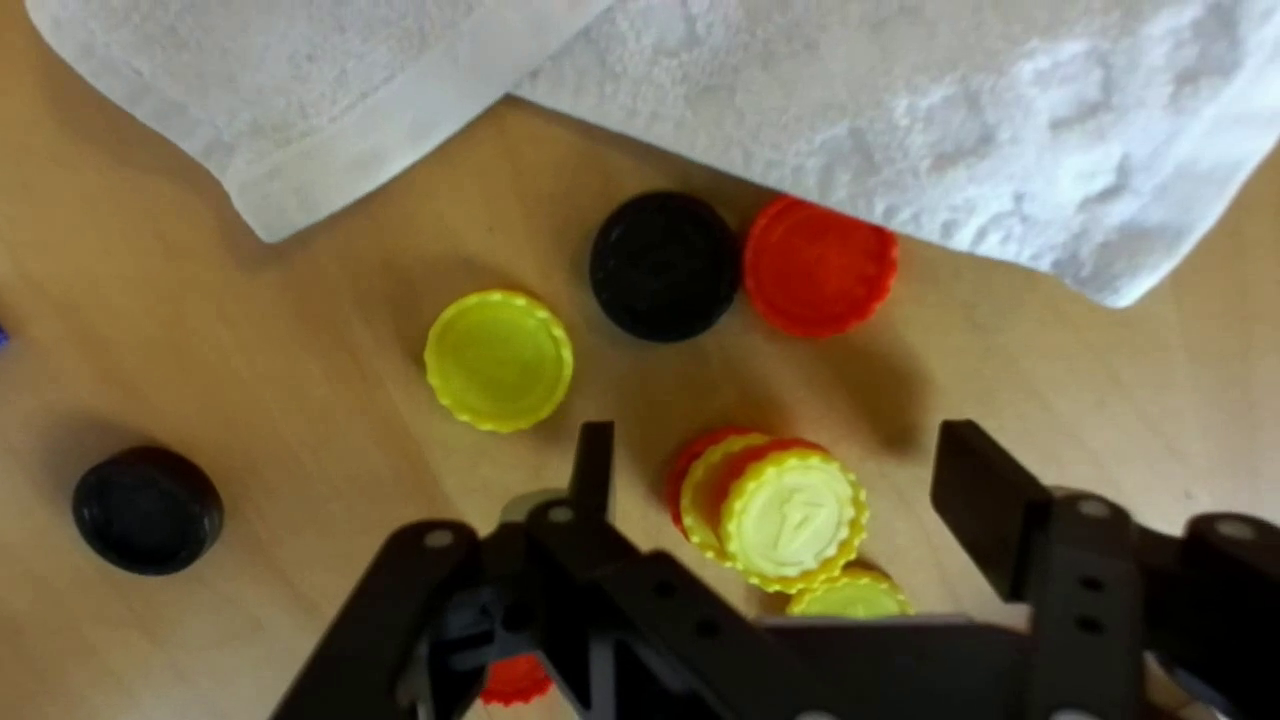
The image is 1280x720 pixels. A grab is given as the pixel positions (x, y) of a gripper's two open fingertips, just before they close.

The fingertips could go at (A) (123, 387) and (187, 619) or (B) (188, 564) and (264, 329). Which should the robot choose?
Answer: A

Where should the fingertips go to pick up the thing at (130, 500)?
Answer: [[67, 425], [233, 586]]

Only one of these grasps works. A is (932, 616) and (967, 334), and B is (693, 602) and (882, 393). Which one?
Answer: B

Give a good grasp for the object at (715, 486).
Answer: [[753, 591], [766, 378]]

